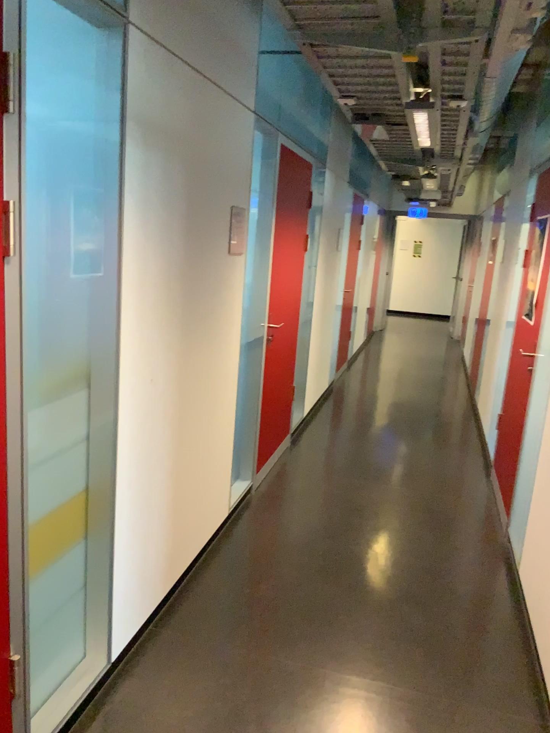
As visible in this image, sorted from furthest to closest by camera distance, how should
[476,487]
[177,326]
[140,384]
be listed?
[476,487], [177,326], [140,384]

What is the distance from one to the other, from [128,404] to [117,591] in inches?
26.1

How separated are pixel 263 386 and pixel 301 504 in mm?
784

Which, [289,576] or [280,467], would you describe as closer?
[289,576]

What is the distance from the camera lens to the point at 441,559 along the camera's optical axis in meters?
3.20

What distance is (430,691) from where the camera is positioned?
225 cm

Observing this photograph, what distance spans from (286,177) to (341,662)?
2803 millimetres

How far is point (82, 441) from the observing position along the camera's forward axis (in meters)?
1.97

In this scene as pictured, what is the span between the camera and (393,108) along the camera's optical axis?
10.8 feet

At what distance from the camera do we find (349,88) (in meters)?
2.91

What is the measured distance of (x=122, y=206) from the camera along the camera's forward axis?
186cm

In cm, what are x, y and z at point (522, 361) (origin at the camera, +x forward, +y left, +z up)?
(365, -148, 3)

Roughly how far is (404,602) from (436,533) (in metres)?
0.79

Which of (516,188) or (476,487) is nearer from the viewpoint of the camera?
(476,487)

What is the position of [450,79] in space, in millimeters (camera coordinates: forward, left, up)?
(2601, -750, 1225)

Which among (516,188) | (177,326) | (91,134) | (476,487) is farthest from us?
(516,188)

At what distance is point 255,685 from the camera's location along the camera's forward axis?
2.21 metres

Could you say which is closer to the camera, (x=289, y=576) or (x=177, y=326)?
(x=177, y=326)

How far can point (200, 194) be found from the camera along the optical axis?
7.96 ft

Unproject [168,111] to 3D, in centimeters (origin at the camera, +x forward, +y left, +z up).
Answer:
(205, 36, 86)

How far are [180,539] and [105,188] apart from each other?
159 cm

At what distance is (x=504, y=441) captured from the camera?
150 inches

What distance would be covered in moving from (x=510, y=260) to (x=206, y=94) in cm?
292
